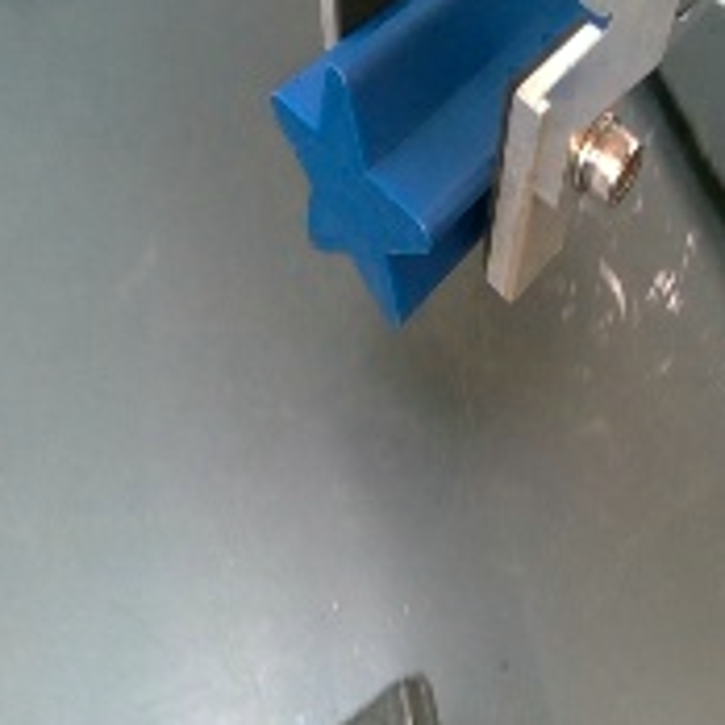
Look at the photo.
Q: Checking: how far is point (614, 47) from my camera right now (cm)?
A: 9.7
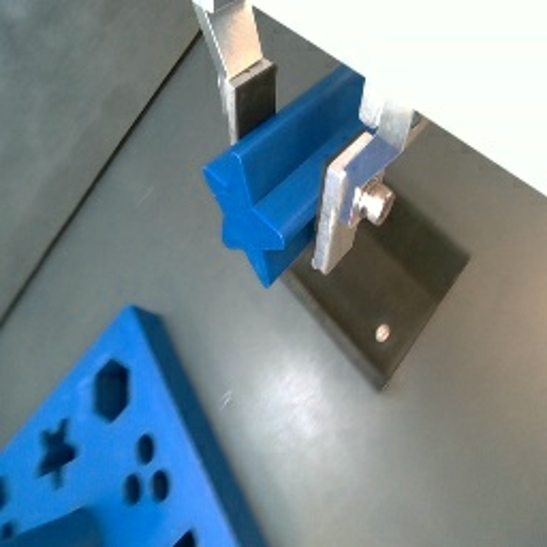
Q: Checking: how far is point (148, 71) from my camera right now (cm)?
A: 41.2
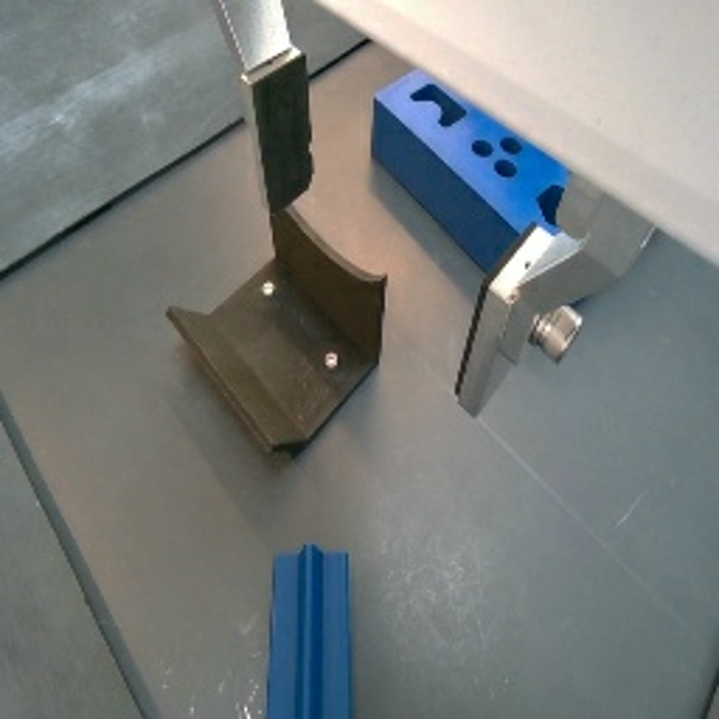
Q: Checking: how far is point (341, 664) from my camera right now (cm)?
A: 23.0
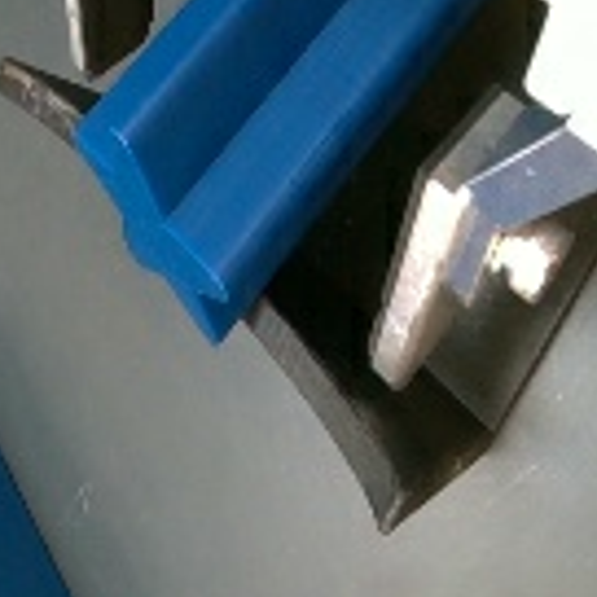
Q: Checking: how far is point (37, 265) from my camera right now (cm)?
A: 25.6
